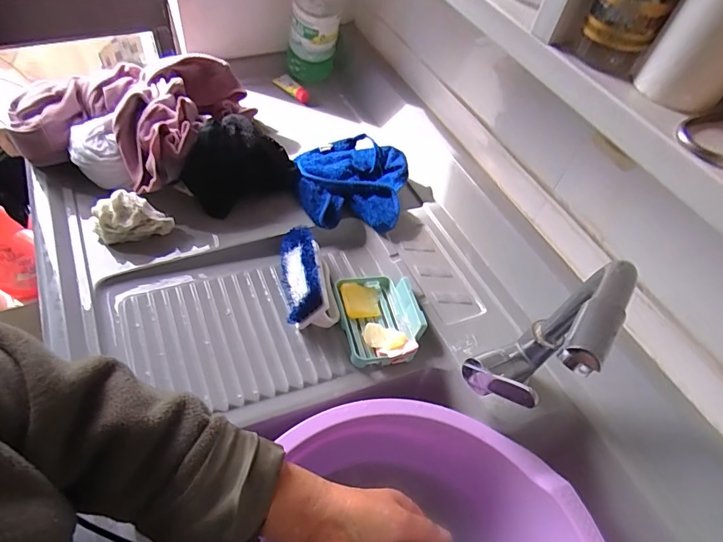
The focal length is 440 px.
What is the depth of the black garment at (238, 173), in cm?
68.9
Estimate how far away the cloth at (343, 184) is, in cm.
71.3
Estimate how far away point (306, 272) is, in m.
0.587
